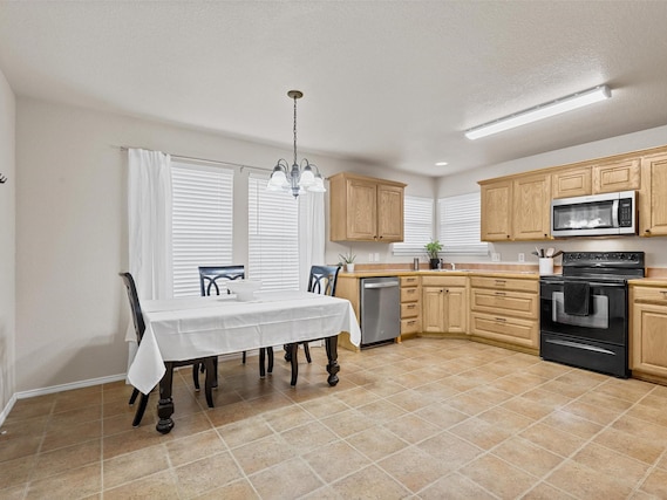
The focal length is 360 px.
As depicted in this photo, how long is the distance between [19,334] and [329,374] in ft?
8.75

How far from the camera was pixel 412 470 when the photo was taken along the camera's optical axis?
6.52ft

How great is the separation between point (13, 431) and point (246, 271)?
2354 millimetres

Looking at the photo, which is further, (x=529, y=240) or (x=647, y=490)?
(x=529, y=240)

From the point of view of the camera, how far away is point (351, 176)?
482 centimetres

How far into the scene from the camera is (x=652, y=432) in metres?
2.33

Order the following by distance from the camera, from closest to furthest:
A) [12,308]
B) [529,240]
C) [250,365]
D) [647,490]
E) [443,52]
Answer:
[647,490], [443,52], [12,308], [250,365], [529,240]

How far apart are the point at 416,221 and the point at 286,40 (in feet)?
13.8

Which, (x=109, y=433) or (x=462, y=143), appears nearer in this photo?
(x=109, y=433)

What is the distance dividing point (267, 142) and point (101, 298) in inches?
94.6

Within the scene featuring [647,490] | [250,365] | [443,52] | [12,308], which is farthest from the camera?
[250,365]

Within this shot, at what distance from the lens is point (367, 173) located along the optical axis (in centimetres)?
544

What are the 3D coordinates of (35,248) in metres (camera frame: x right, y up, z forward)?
(-2.57, 0.01, 3.25)

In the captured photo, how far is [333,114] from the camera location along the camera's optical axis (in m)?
3.50

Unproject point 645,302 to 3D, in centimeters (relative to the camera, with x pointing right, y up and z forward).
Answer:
(289, -49, 326)

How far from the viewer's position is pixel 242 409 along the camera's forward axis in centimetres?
284

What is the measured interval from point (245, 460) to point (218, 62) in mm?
2599

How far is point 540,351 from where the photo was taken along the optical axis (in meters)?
4.03

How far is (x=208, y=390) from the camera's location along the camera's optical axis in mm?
2804

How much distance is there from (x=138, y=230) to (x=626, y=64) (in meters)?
4.27

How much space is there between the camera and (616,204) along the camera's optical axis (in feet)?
12.1

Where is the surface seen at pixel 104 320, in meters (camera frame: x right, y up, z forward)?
(-2.16, -0.67, 3.53)
